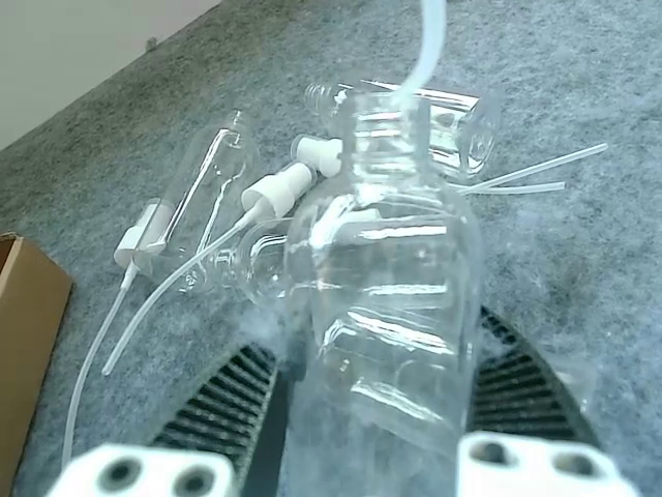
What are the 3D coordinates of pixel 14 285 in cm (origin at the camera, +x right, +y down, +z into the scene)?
(-15.1, 1.8, 22.4)

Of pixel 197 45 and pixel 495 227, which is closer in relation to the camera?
pixel 495 227

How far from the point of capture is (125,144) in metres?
0.344

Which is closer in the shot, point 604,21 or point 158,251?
point 158,251

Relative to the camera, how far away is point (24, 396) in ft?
0.708

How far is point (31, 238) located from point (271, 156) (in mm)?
166

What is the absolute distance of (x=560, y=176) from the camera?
8.87 inches

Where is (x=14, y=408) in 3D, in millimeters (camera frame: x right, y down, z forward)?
(-142, 72, 209)

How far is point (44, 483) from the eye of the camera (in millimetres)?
198

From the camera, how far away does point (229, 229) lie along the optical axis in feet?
0.860

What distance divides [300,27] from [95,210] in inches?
8.51

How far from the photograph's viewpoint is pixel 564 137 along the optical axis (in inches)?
9.43

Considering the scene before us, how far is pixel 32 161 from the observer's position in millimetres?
364

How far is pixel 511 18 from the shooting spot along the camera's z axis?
0.315m

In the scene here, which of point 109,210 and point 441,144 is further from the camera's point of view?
point 109,210

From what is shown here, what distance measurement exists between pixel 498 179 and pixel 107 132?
29.2cm

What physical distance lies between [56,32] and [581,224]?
40.8 centimetres

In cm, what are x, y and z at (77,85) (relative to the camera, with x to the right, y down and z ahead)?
(-21.9, -14.0, 40.5)

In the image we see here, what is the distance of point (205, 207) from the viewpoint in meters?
0.279

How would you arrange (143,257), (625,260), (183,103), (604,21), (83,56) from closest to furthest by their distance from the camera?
(625,260)
(143,257)
(604,21)
(183,103)
(83,56)

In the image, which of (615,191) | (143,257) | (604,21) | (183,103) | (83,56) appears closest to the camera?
(615,191)

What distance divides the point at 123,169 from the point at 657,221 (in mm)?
313

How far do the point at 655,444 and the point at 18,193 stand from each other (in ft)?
1.307
